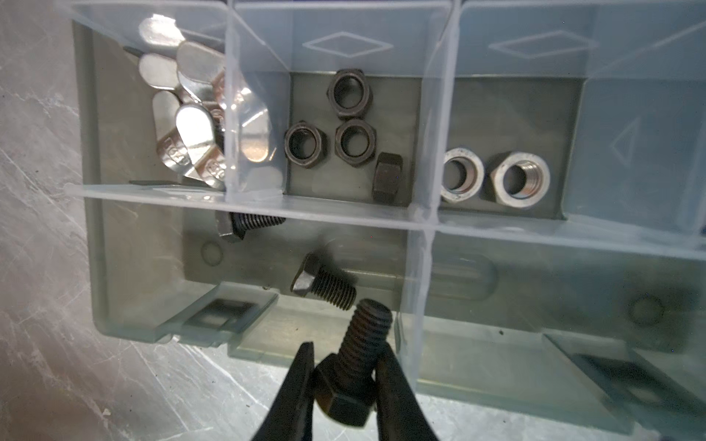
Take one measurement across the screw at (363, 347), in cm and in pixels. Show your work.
Actual span ≈ 1.3 cm
Opposite edges: (343, 339), (380, 354)
Span in pixels = sqrt((380 - 343)^2 + (354 - 339)^2) = 40 px
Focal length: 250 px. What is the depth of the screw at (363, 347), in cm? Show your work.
Distance from the camera = focal length * actual span / span in pixels = 250 * 1.3 / 40 = 8.1 cm
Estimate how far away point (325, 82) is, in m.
0.134
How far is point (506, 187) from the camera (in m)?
0.126
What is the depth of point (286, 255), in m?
0.151
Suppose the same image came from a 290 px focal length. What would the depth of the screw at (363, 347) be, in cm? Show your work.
Distance from the camera = focal length * actual span / span in pixels = 290 * 1.3 / 40 = 9.4 cm
